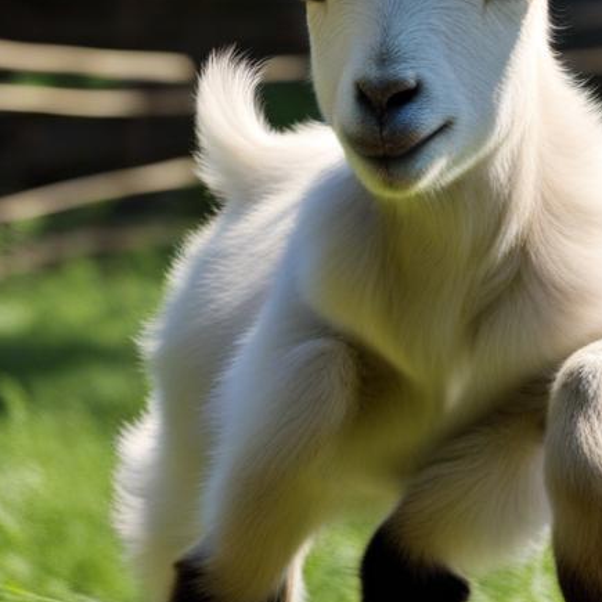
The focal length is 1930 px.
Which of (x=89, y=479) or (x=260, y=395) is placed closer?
(x=260, y=395)

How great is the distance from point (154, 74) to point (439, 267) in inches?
420

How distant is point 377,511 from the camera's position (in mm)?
3458

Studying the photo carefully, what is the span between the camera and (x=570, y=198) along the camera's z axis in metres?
3.22

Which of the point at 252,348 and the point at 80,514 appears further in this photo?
the point at 80,514

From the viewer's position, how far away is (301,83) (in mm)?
23238

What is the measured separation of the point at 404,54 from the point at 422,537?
721 millimetres

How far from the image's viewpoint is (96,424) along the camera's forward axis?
7207 mm

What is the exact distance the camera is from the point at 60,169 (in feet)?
62.2

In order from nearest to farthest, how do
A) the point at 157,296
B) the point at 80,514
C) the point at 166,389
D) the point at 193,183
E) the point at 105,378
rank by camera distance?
1. the point at 166,389
2. the point at 80,514
3. the point at 105,378
4. the point at 157,296
5. the point at 193,183

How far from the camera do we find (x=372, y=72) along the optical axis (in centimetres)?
278

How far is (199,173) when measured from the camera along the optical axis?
4178 millimetres

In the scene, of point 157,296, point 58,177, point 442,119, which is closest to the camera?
point 442,119

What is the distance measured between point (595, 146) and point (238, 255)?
711mm

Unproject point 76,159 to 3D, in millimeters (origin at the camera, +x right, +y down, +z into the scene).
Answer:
(-2209, -1391, 18971)

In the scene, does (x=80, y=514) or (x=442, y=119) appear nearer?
(x=442, y=119)

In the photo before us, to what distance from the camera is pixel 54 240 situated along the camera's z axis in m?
12.3

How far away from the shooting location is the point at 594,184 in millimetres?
3273

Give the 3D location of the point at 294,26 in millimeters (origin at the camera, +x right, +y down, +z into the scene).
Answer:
(-72, -2754, 19470)

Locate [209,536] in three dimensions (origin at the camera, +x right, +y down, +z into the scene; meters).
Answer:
(-0.14, 0.36, 2.93)

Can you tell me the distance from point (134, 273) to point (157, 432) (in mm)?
7694

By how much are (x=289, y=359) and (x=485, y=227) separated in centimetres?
39

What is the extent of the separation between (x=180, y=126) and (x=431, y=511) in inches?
574
